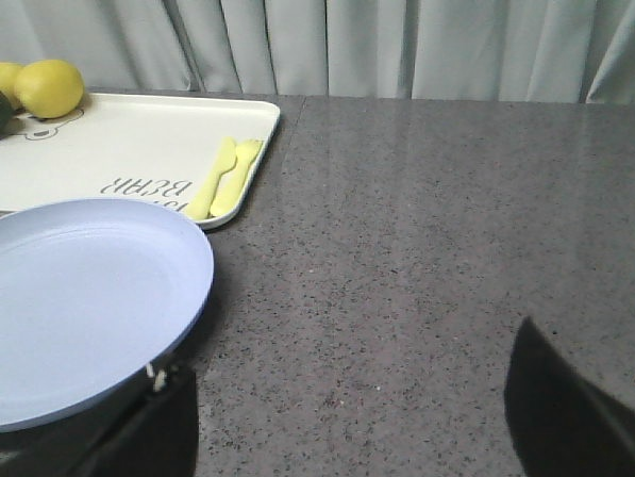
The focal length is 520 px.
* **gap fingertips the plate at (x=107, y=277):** 35 cm
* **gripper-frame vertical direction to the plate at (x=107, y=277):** down
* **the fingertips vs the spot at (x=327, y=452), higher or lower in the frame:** higher
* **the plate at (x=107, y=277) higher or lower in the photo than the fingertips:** higher
